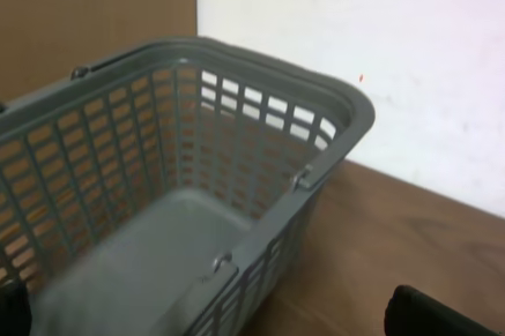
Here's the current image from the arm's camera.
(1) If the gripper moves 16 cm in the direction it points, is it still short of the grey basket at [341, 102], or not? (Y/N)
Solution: Y
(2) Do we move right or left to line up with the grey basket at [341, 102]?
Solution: right
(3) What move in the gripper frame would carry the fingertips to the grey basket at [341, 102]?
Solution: right by 13.7 cm; down by 3.1 cm; forward by 30.3 cm
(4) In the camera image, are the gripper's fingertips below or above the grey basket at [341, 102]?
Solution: below
